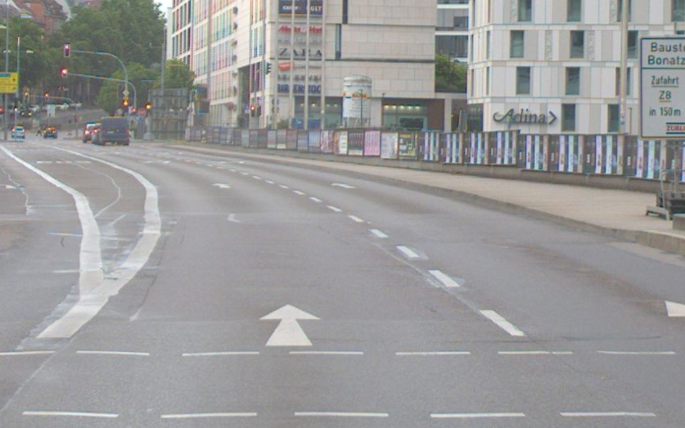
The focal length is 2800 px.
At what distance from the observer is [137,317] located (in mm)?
22521

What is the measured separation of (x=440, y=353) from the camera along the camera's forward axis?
18.8m

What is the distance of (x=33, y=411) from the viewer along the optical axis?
14774mm

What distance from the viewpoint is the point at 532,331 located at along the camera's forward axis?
68.0ft

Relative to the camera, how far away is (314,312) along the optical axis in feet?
76.0

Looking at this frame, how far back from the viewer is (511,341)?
64.1 ft
